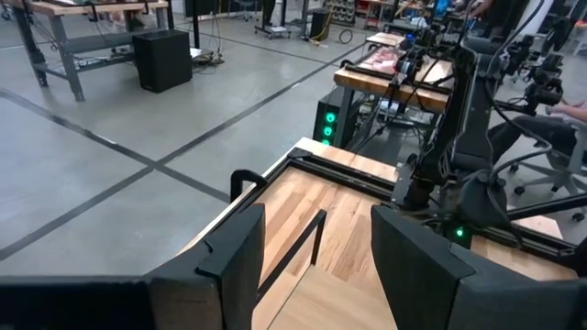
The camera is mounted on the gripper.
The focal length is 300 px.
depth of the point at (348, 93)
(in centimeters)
190.8 centimeters
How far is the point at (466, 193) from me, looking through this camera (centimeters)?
47.6 centimeters
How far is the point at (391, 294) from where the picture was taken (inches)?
3.4 inches
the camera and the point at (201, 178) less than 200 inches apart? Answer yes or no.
yes
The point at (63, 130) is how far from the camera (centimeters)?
259.5 centimeters
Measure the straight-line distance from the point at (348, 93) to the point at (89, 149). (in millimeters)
2095 millimeters
